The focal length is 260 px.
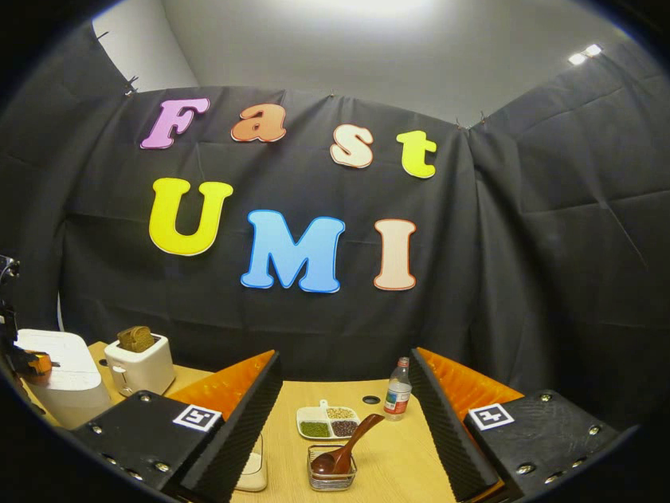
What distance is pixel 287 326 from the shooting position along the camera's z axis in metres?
0.841

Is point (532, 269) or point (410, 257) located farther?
point (410, 257)

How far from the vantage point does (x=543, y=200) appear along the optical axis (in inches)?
25.04

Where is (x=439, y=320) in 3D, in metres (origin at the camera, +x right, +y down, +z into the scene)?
(0.391, 0.300, 0.878)

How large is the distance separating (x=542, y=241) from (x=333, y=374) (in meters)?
0.892

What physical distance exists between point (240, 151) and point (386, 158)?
60.7 cm

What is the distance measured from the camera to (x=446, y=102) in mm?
1841

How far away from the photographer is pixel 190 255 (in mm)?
804

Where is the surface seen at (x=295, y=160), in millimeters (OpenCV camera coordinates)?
(-155, -398, 930)

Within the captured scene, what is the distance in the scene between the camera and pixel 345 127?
0.995m

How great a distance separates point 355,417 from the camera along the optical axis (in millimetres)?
528

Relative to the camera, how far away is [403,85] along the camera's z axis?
1762mm

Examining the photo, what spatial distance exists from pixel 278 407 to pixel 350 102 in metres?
1.395

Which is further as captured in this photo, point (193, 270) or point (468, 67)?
point (468, 67)

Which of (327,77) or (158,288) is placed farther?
(327,77)

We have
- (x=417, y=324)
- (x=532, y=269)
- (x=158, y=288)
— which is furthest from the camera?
(x=417, y=324)

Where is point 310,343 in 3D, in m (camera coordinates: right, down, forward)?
(-0.089, 0.365, 0.845)

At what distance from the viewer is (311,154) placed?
0.947 m

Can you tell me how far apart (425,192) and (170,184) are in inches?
40.74

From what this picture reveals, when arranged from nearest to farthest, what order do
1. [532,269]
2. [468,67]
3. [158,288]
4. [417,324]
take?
[532,269], [158,288], [417,324], [468,67]

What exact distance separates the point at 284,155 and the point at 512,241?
942 mm

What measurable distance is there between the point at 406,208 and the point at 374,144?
1.152 ft

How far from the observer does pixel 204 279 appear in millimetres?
808
